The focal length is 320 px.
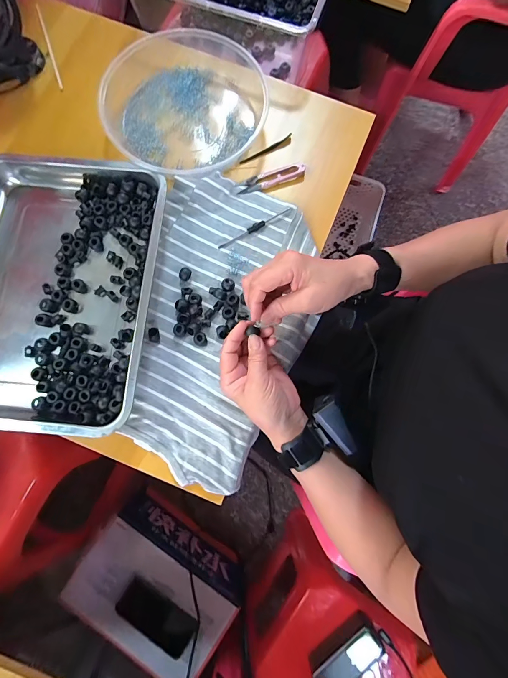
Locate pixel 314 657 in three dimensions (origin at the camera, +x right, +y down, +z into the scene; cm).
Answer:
(10.8, 56.9, 57.9)

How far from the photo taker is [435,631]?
0.865 ft

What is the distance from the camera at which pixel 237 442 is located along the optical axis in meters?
0.402

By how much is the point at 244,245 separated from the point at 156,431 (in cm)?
27.0

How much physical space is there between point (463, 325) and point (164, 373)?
33.1 cm

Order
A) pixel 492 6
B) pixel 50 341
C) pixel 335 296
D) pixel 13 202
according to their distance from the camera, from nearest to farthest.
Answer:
pixel 335 296
pixel 50 341
pixel 13 202
pixel 492 6

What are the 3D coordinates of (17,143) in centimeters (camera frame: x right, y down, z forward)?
(-35.9, -29.6, 49.2)

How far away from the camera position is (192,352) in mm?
421

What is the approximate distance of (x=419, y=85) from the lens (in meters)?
0.754

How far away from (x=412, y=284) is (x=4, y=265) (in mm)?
527

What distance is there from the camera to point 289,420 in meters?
0.369

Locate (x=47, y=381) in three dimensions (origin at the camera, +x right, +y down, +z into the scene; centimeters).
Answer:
(-25.2, 5.2, 39.7)

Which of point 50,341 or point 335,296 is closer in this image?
point 335,296

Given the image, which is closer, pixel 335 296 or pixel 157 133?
pixel 335 296

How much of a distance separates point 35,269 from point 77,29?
41.4cm

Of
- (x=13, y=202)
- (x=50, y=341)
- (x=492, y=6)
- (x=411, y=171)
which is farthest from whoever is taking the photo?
(x=411, y=171)

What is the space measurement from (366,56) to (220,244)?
863mm

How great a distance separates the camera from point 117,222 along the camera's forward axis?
0.440 metres

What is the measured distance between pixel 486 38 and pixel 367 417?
29.79 inches

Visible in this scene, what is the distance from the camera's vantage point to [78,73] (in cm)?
55.2

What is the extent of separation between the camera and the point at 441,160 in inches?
43.03

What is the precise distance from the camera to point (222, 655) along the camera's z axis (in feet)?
2.203

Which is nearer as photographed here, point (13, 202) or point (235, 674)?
point (13, 202)
